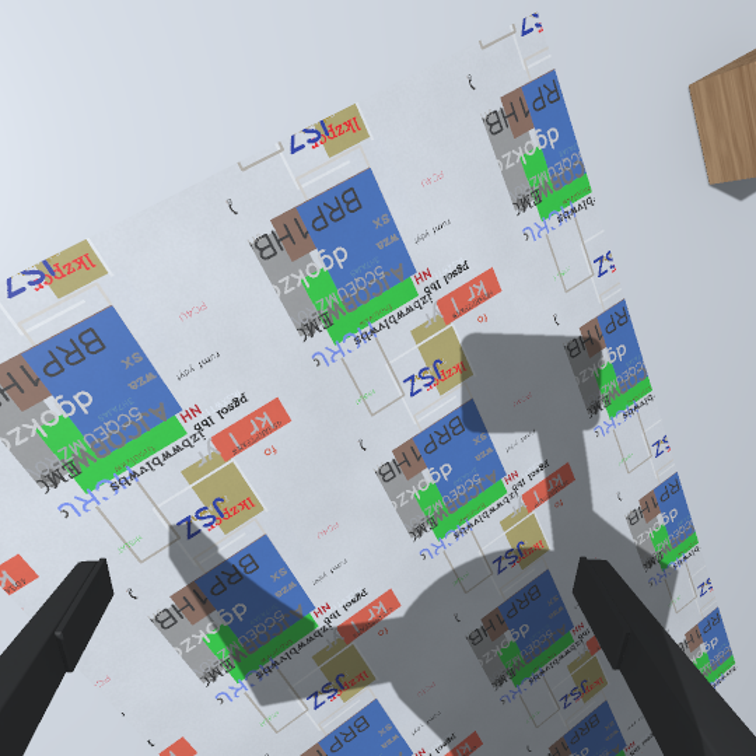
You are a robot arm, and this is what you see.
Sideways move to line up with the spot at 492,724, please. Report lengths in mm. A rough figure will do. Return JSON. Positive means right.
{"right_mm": 58}
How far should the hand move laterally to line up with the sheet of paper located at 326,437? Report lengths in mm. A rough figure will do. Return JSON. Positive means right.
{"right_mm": -5}
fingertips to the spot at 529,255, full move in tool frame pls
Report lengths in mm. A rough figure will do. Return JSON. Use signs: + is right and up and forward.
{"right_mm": 60, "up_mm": 59, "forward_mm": 78}
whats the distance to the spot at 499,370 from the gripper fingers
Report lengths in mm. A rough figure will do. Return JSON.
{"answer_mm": 88}
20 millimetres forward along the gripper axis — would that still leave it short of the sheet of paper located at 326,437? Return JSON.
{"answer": true}
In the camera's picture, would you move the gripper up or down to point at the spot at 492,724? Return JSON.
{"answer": "down"}
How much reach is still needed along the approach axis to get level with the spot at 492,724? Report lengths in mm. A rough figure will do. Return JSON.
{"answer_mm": 43}
